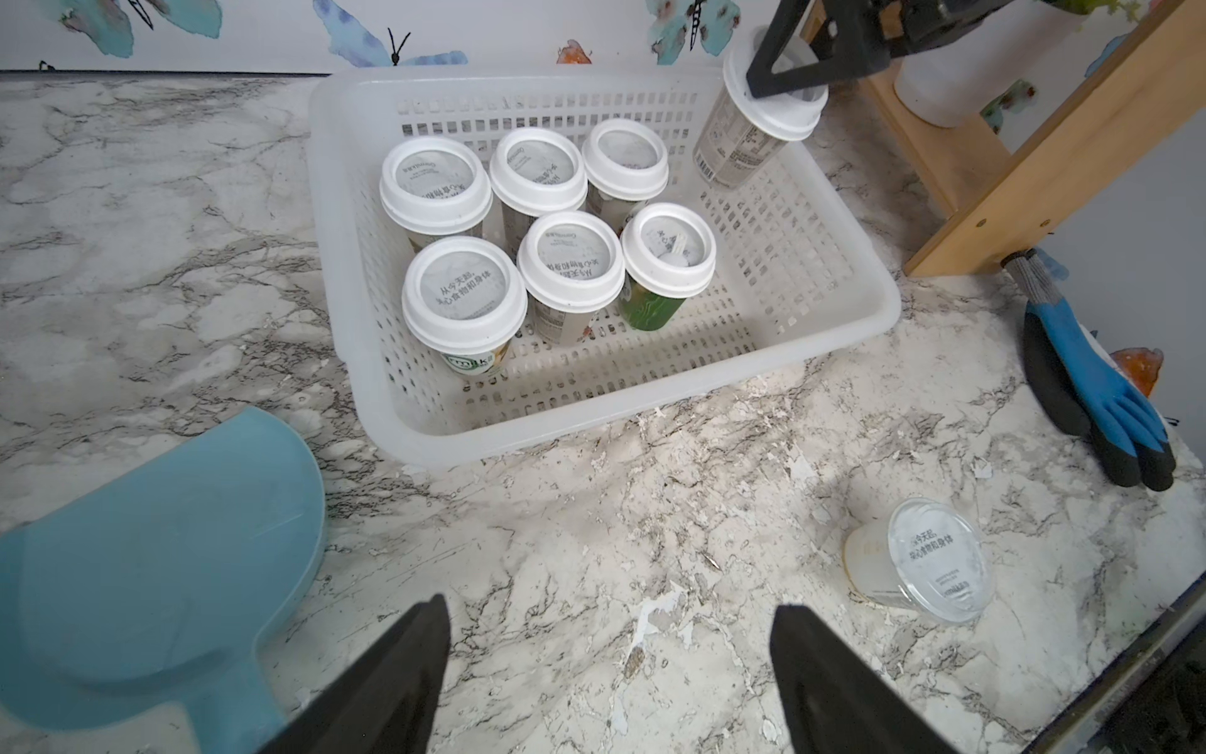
<question>Looking at the lid at x=462, y=289, how wide is it? Reply in plain English.</question>
<answer>6.7 cm wide.</answer>
<question>Is it the pale blue dustpan or the white plastic basket that's farther from the camera? Reply in plain English.</question>
<answer>That would be the white plastic basket.</answer>
